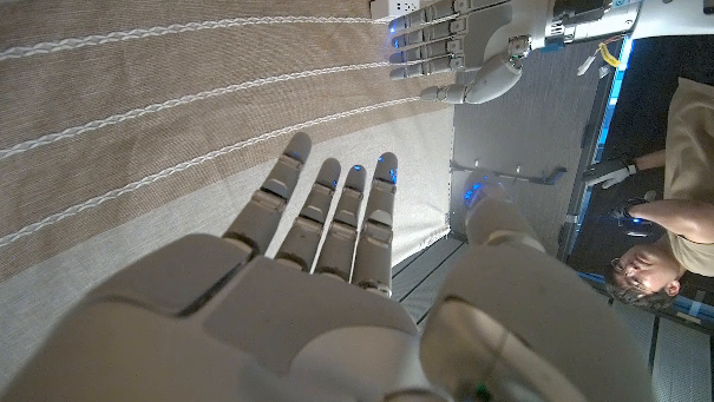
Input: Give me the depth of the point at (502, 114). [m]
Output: 1.675 metres
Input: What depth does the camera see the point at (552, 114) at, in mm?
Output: 1474 millimetres
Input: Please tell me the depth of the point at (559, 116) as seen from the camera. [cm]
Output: 145.3 centimetres
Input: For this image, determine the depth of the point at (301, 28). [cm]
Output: 61.5 centimetres
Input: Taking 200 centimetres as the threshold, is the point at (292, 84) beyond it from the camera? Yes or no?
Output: No
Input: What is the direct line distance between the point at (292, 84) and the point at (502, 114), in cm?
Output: 151.0 centimetres
